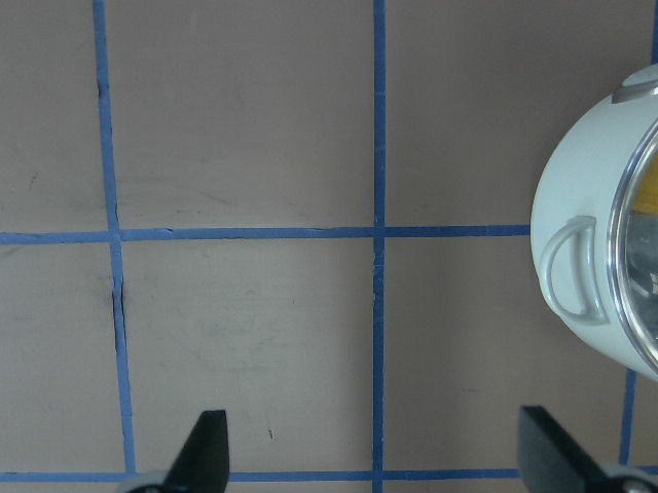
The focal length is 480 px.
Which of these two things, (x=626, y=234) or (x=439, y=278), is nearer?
(x=626, y=234)

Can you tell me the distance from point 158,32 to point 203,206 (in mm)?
153

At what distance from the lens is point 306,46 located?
0.41 metres

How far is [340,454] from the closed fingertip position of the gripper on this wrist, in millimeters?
330

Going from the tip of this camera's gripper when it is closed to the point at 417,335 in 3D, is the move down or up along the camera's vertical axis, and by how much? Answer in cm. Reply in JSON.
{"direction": "down", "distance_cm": 2.5}

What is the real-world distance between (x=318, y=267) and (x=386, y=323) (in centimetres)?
8.2

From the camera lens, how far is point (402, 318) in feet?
1.45

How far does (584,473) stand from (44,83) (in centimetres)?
47.4

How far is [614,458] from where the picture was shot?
459 mm

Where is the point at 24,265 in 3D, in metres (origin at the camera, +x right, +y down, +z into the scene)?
(-0.283, 0.018, 0.433)

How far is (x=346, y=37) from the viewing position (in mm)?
408

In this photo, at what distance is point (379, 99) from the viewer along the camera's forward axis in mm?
415

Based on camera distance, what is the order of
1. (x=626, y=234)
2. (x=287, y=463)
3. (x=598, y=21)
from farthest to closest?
(x=287, y=463), (x=598, y=21), (x=626, y=234)

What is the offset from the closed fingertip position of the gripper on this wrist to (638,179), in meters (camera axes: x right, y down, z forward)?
(0.178, -0.100, 0.134)

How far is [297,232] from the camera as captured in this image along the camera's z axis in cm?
43.0

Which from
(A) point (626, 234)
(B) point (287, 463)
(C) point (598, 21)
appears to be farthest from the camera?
(B) point (287, 463)

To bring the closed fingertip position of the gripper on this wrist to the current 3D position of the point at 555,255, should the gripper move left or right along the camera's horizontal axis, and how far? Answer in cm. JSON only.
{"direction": "right", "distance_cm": 15.0}

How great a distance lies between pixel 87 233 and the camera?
0.43m

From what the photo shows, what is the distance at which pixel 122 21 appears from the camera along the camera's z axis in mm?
405

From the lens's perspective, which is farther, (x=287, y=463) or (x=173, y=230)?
(x=287, y=463)

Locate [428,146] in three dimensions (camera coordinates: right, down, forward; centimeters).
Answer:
(8.4, -8.8, 42.0)

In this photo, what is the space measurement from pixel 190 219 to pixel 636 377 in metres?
0.44

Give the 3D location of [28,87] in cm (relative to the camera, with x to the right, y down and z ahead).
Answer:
(-26.6, -13.8, 41.3)

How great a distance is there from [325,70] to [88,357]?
1.121ft

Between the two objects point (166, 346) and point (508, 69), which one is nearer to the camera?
point (508, 69)

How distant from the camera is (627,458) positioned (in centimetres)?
45.9

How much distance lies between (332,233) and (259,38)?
180 millimetres
